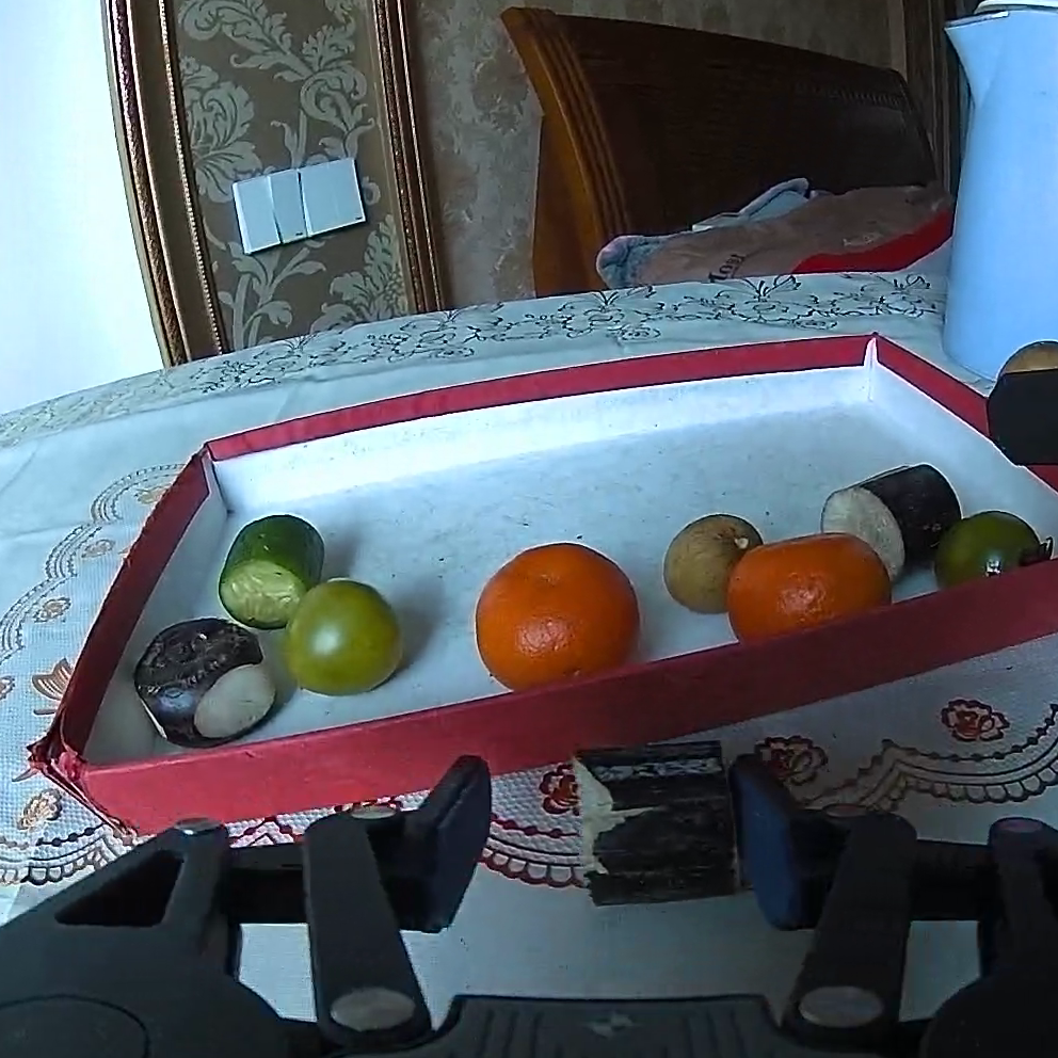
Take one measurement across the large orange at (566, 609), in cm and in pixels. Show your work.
Actual span ~ 4.2 cm
Endpoints: (475, 630), (634, 594)
Span in the image = sqrt((634 - 475)**2 + (630 - 594)**2) = 163 px
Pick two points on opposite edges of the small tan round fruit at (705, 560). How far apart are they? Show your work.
Actual span ~ 3.0 cm
Endpoints: (682, 604), (731, 515)
Span in the image = sqrt((731 - 682)**2 + (604 - 515)**2) = 102 px
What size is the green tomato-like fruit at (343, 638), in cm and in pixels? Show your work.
Actual span ~ 3.2 cm
Endpoints: (343, 579), (343, 694)
Span in the image = 694 - 579 = 115 px
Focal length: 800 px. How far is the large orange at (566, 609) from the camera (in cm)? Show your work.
Distance = focal length * actual span / span in the image = 800 * 4.2 / 163 = 20.6 cm
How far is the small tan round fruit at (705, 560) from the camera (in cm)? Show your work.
Distance = focal length * actual span / span in the image = 800 * 3.0 / 102 = 23.5 cm
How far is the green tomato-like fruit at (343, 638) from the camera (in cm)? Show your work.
Distance = focal length * actual span / span in the image = 800 * 3.2 / 115 = 22.3 cm
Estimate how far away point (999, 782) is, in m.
0.18
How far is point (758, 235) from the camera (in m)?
1.19
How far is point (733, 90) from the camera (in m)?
1.40
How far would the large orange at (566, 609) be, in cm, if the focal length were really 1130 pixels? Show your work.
Distance = focal length * actual span / span in the image = 1130 * 4.2 / 163 = 29.1 cm
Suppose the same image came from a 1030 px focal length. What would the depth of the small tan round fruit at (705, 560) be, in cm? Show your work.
Distance = focal length * actual span / span in the image = 1030 * 3.0 / 102 = 30.3 cm
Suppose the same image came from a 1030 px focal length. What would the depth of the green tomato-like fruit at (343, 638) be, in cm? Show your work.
Distance = focal length * actual span / span in the image = 1030 * 3.2 / 115 = 28.7 cm
